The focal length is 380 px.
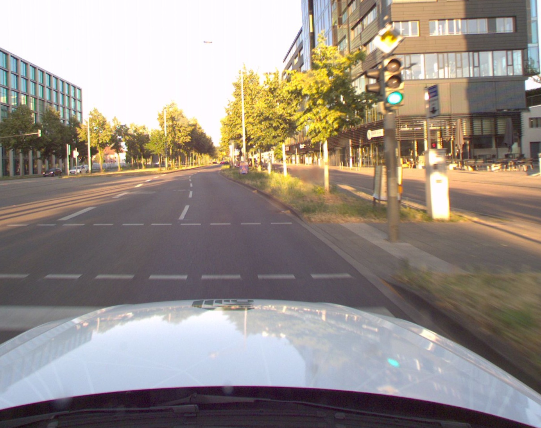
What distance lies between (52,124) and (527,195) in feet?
227

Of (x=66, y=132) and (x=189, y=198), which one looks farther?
(x=66, y=132)

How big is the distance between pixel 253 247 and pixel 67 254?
3.10 metres

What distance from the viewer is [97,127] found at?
5484cm

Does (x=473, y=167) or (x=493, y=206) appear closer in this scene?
(x=493, y=206)

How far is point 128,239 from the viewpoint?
7105 mm

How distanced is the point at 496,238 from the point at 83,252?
23.9 ft

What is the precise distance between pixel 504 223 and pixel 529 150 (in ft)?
117

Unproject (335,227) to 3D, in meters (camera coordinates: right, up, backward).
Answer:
(1.34, -0.25, -8.54)

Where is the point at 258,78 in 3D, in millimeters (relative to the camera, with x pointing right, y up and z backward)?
(-1294, 13727, -37601)

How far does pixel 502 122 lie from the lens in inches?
1499

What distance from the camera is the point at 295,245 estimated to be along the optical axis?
22.4ft

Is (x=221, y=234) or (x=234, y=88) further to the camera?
(x=234, y=88)

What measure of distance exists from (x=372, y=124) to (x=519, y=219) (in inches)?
1348

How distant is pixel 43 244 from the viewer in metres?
6.67

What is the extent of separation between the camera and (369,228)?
27.8 feet

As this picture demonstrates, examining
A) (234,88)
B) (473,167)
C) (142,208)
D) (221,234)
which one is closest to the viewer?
(221,234)

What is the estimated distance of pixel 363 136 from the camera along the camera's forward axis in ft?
152

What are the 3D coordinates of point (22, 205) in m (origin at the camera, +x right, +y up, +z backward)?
(-8.70, 0.22, -12.34)

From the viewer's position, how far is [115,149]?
64.5 metres

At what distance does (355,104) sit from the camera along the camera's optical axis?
12.3m

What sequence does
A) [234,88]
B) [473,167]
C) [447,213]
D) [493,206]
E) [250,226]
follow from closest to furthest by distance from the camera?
1. [250,226]
2. [447,213]
3. [493,206]
4. [473,167]
5. [234,88]

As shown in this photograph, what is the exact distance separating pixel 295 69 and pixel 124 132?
6084 centimetres
